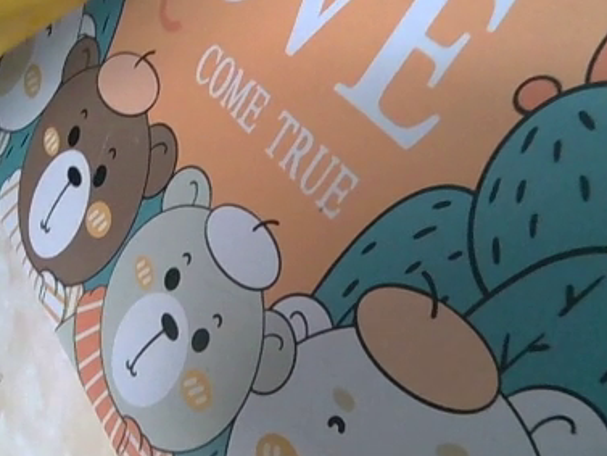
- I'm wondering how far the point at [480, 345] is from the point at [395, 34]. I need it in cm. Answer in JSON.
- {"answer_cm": 4.5}
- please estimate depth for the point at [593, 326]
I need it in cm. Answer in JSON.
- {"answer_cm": 7.2}
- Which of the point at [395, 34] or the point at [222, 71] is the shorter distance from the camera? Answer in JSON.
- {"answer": "point at [395, 34]"}
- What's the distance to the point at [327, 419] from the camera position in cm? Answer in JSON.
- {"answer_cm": 9.1}
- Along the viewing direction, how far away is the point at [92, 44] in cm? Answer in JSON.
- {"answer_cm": 14.3}
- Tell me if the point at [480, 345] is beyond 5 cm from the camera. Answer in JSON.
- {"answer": true}
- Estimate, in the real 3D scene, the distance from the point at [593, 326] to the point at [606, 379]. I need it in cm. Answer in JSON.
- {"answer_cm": 0.6}
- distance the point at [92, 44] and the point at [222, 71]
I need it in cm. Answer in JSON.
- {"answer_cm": 4.5}
